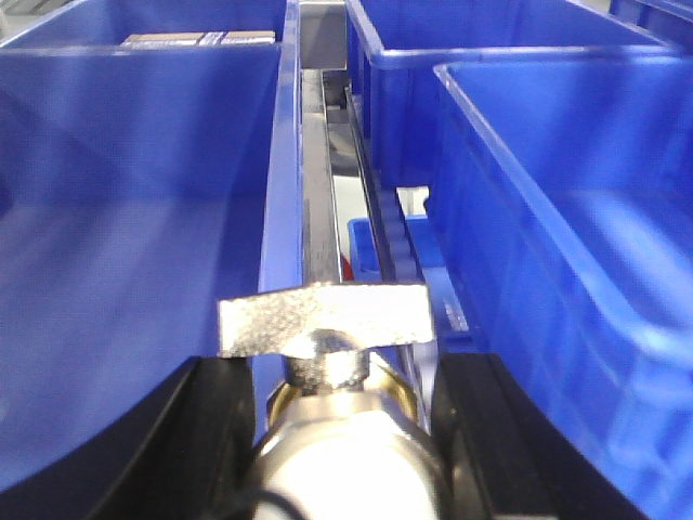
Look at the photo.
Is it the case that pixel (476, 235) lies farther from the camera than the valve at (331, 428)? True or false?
true

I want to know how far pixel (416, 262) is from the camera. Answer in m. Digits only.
0.527

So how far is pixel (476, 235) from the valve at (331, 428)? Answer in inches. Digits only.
15.0

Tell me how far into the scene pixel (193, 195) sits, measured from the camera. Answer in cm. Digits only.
63.3

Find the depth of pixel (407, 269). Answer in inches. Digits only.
20.5

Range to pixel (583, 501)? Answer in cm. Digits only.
6.8

